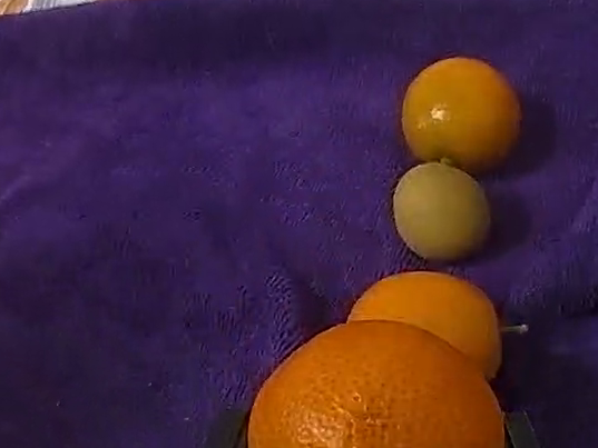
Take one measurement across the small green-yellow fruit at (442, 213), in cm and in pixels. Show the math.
Actual size ≈ 2.4 cm
Opposite edges: (393, 213), (490, 213)
Apparent size = 490 - 393 = 97 px
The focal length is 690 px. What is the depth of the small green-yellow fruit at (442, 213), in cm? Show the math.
Depth = focal length · actual size / apparent size = 690 · 2.4 / 97 = 17.1 cm
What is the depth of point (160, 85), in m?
0.257
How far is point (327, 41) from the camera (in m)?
0.233
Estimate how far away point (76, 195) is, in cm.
22.1
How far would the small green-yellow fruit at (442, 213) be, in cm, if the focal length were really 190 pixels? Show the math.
Depth = focal length · actual size / apparent size = 190 · 2.4 / 97 = 4.7 cm
